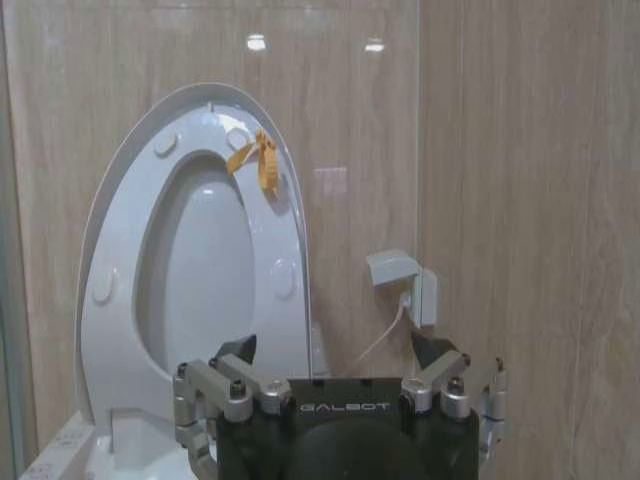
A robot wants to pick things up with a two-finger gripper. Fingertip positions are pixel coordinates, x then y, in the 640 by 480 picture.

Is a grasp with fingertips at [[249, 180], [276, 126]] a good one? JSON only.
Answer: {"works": false, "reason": "slips"}

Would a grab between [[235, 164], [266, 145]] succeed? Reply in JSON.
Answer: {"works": false, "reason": "finger_hits_object"}

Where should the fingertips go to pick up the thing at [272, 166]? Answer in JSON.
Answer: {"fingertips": [[247, 174], [288, 153]]}

